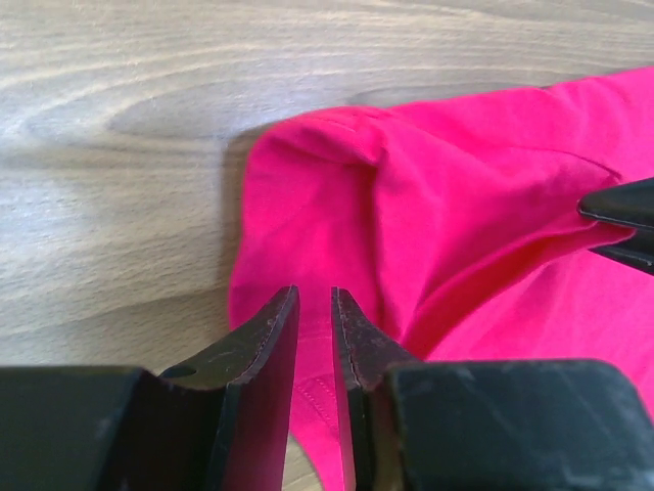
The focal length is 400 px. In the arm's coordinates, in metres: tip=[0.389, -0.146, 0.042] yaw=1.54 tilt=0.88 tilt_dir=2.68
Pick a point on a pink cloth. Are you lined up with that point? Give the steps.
Pink cloth: at (432, 209)
Where the gripper would land if it went straight down: (295, 285)
Error right in the image ≈ 0.050 m
Error up in the image ≈ 0.031 m
Image right, in the arm's axes = (cos(yaw), sin(yaw)) = (cos(1.54), sin(1.54)) = (0.031, 1.000)
Image up, in the arm's axes = (-sin(yaw), cos(yaw)) = (-1.000, 0.031)
Move = error right · image right + error up · image up = 0.050 · (0.031, 1.000) + 0.031 · (-1.000, 0.031) = (-0.029, 0.051) m
Target = tip + move = (0.389, -0.146) + (-0.029, 0.051) = (0.360, -0.095) m
Distance to move = √((-0.029)² + 0.051²) = 0.059 m
Lined up (within 0.02 m)? 0.059 ≥ 0.02, so no
